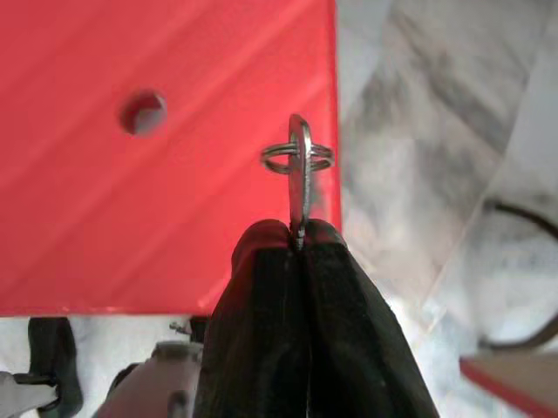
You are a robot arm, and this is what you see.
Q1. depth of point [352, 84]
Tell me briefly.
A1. Maybe 28 inches.

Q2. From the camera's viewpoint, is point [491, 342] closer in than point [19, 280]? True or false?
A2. false

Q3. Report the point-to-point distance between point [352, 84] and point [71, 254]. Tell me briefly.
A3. Approximately 24 inches.

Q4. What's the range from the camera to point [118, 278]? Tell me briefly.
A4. It's roughly 9 inches from the lens.

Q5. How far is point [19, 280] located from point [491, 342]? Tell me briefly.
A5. Just about 30 inches.

